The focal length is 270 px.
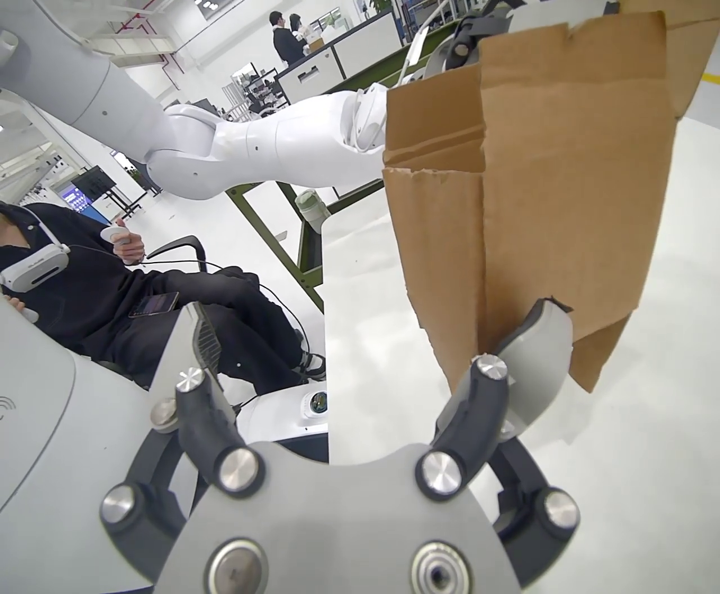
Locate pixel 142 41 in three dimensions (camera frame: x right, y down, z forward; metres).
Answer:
(-3.996, -4.866, 4.836)

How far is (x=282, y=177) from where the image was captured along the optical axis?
1.213 feet

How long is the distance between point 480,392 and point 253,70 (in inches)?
259.45

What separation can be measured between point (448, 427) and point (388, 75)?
0.903m

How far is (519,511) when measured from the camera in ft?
0.209

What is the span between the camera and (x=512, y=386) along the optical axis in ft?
0.255

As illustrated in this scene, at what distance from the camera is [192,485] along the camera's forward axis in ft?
0.981

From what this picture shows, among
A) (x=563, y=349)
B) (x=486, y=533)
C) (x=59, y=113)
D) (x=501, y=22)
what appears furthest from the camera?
(x=59, y=113)

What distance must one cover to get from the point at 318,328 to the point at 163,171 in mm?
976

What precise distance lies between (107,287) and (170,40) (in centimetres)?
718.2

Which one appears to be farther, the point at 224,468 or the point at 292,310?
the point at 292,310

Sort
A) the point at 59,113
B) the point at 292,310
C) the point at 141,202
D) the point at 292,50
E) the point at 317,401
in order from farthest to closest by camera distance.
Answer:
the point at 141,202 → the point at 292,50 → the point at 292,310 → the point at 317,401 → the point at 59,113

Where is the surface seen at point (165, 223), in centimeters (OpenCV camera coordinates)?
(-268.2, -93.9, 393.0)

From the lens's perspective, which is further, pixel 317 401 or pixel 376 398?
pixel 317 401

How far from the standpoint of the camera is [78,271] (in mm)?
723

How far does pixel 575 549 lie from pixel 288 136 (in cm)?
45.8

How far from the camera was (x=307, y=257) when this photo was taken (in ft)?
2.733

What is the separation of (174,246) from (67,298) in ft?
1.105

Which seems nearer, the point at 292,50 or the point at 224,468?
the point at 224,468

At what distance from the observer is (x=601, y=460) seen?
17.4cm

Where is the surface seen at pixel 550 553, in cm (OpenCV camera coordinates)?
(4.6, 5.9, 5.2)

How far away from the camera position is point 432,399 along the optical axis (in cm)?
26.5

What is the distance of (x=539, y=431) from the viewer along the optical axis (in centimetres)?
20.5
